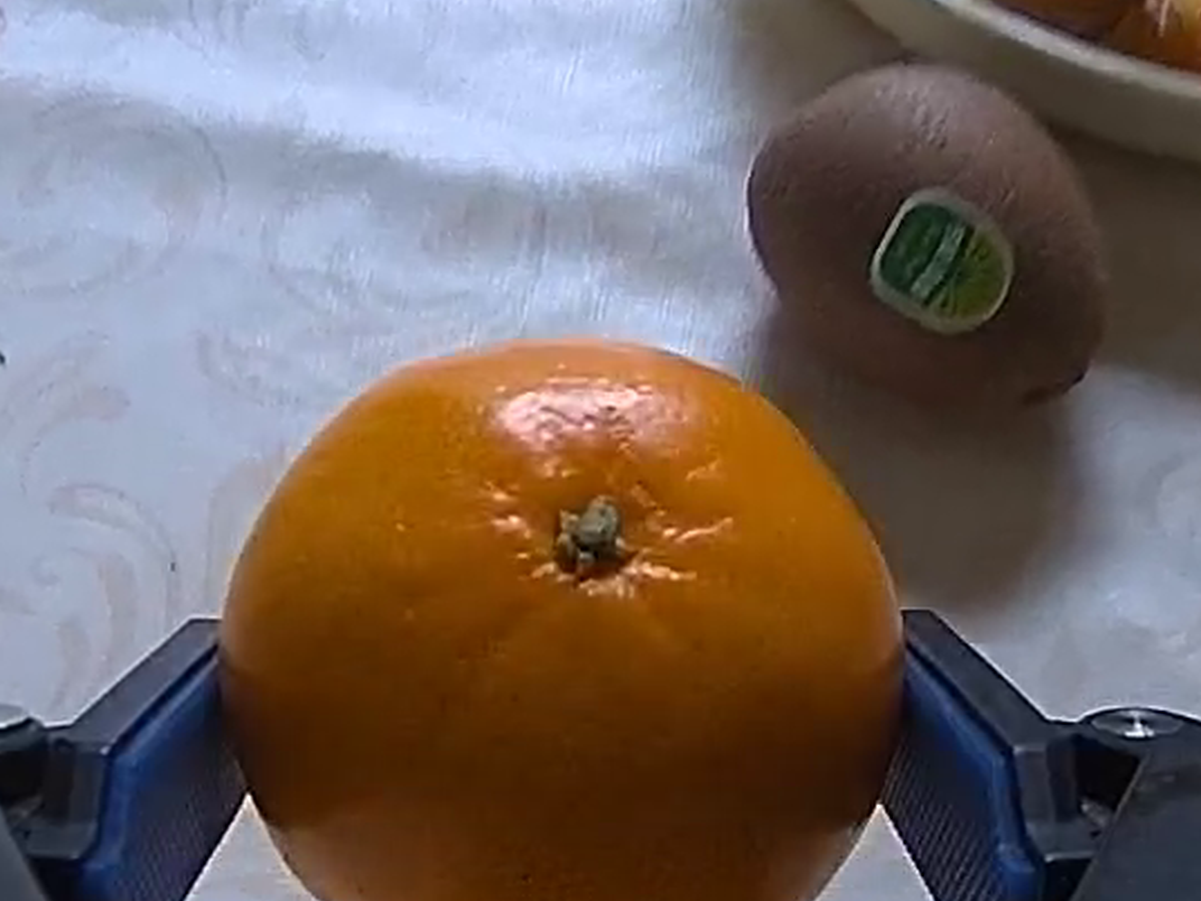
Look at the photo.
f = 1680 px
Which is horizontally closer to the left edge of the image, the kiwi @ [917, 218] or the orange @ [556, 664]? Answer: the orange
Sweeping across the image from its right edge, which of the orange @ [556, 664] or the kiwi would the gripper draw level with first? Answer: the kiwi
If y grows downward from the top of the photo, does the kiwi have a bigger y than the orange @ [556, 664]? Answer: no
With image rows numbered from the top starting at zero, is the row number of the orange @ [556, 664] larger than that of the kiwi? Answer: yes
